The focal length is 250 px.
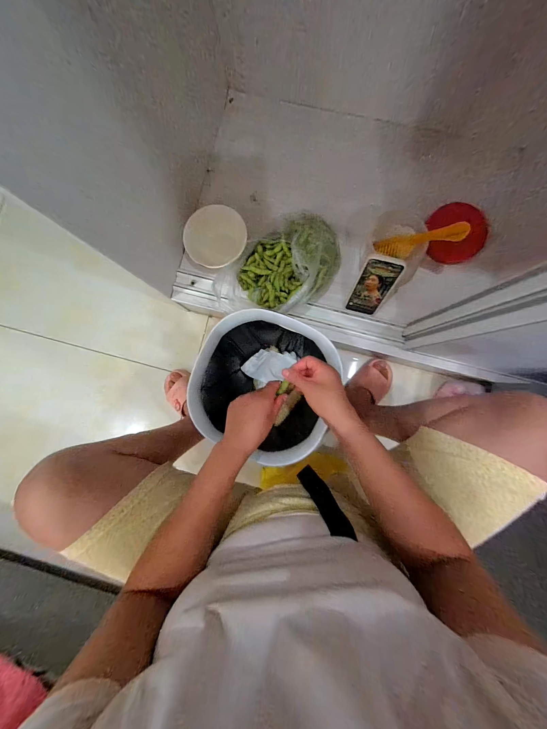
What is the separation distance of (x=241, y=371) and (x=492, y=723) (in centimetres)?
55.2

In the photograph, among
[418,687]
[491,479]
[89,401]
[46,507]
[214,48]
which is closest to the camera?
[418,687]

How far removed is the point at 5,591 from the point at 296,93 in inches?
61.81

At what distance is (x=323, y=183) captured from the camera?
72.5 centimetres

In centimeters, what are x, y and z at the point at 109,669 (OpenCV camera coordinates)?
(-16.0, 29.7, 24.2)

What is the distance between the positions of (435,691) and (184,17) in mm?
1058

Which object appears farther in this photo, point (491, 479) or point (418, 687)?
point (491, 479)

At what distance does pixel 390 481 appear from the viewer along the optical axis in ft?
1.09

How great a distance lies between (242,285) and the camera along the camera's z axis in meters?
0.61

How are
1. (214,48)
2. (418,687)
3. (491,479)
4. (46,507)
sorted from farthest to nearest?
(214,48) → (46,507) → (491,479) → (418,687)

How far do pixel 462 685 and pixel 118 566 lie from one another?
380mm

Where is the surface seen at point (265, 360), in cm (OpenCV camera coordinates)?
(-2.0, -1.0, 63.1)

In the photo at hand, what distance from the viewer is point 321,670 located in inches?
7.14

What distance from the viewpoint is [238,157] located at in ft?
2.30

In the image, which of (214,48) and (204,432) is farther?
(214,48)

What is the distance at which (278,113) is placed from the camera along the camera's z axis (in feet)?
2.16

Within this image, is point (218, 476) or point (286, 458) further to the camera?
point (286, 458)

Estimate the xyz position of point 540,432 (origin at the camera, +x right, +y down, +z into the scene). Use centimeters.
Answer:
(32.9, 8.4, 30.7)

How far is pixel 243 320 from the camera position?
479mm

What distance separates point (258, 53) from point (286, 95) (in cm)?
9.8

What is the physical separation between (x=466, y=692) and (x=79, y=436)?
3.862 feet

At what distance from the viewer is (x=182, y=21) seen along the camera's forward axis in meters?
0.53

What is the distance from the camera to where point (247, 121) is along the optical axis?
0.66 m
